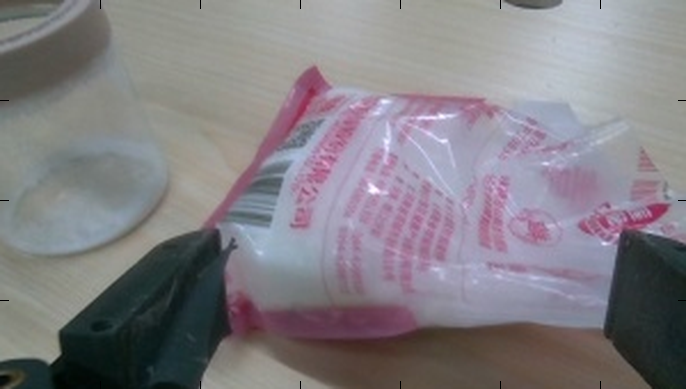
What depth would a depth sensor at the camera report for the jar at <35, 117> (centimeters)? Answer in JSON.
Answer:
{"answer_cm": 17.6}
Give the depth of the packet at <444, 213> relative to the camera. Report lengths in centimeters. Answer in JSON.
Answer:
{"answer_cm": 16.7}
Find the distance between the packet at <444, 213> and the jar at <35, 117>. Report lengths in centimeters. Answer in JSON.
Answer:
{"answer_cm": 14.3}
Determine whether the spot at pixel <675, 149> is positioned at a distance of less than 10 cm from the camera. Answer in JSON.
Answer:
{"answer": false}
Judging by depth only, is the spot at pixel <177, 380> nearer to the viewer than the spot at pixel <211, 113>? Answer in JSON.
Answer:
{"answer": true}
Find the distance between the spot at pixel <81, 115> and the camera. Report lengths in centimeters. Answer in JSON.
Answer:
{"answer_cm": 18.8}
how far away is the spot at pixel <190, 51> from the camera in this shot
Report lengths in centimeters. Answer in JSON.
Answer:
{"answer_cm": 34.8}
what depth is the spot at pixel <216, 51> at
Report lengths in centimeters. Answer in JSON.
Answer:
{"answer_cm": 34.7}
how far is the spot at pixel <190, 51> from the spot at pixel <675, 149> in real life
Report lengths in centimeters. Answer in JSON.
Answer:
{"answer_cm": 30.3}
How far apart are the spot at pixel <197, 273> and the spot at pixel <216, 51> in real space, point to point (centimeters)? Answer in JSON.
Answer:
{"answer_cm": 28.9}
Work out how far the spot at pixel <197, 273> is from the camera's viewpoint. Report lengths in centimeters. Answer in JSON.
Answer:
{"answer_cm": 8.7}
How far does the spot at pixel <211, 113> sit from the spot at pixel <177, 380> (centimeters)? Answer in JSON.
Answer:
{"answer_cm": 23.9}
